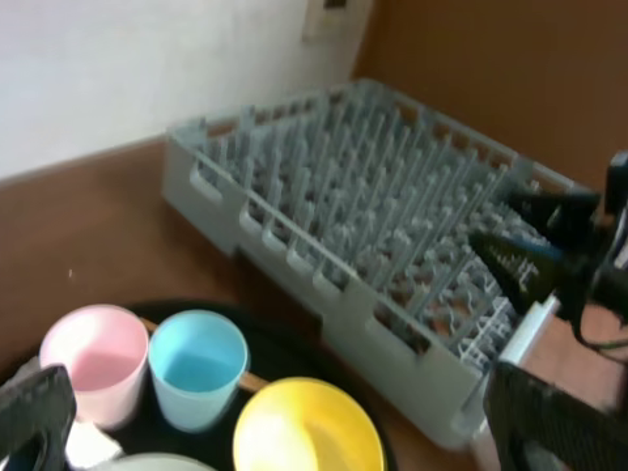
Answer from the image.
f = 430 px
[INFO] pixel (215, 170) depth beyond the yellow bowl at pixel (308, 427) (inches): 6.1
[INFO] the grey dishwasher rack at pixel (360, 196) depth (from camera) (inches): 27.0
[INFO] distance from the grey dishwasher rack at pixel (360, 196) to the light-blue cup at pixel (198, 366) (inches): 15.3
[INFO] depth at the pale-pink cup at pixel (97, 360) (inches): 13.6
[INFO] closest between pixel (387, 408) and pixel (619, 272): pixel (619, 272)
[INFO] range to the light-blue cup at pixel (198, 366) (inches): 15.6
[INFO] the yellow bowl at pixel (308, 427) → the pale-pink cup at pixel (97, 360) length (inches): 7.6
